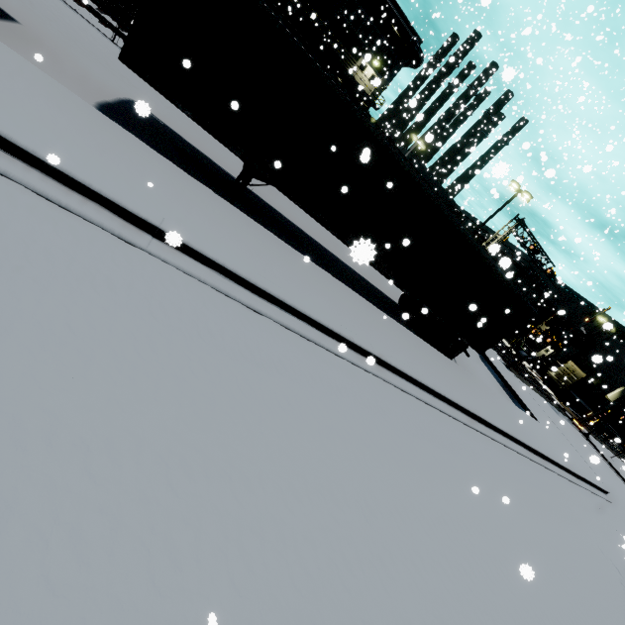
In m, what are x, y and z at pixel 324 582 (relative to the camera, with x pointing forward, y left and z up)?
(3.04, -0.12, -2.61)

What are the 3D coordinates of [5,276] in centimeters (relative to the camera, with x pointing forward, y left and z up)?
(297, 286, 33)

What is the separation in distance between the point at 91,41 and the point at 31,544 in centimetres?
1331

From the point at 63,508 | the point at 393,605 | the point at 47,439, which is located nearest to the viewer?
the point at 63,508

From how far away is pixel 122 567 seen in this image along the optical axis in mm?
2160

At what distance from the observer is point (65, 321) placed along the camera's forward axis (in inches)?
121

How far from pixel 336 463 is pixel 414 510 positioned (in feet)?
5.28

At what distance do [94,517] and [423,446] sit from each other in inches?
228

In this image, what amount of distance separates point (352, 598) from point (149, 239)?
512 cm

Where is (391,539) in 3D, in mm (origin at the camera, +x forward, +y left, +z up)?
(4042, -1018, -2909)

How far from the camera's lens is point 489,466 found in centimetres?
821

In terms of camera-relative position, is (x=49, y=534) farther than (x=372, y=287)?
No

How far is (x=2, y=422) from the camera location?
2.25m

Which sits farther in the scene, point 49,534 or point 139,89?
point 139,89

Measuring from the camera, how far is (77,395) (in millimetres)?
2699

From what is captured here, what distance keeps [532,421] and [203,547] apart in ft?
58.6

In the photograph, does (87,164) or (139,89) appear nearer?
(87,164)

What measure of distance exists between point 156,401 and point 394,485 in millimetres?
3750

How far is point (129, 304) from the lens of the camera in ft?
12.3

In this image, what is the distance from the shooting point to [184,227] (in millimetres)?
5320

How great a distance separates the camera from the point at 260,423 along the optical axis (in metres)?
3.89

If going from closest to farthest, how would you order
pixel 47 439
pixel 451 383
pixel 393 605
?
pixel 47 439 < pixel 393 605 < pixel 451 383

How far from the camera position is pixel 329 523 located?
11.7 feet
